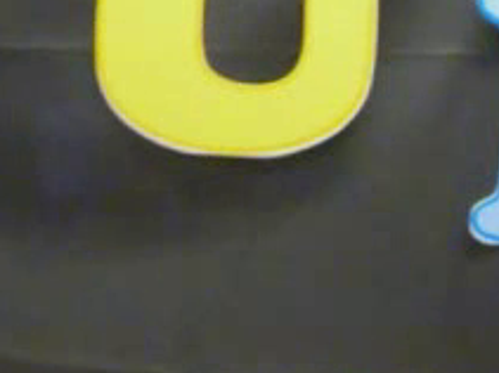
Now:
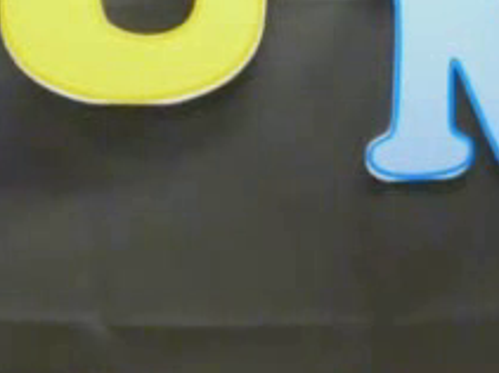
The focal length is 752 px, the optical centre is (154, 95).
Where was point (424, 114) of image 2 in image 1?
out of view
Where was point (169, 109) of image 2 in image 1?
[270, 163]
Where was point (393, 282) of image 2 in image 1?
[489, 346]
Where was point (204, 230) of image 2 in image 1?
[300, 287]
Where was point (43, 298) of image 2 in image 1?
[127, 349]
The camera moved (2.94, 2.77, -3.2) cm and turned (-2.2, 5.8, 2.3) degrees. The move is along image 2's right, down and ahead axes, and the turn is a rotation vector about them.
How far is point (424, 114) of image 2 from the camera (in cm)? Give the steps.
In image 1: out of view, so can't triangulate
Estimated depth: about 78.3 cm
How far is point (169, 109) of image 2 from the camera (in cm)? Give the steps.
In image 1: (270, 163)
Lens distortion: too large to triangulate
Estimated depth: about 82.7 cm
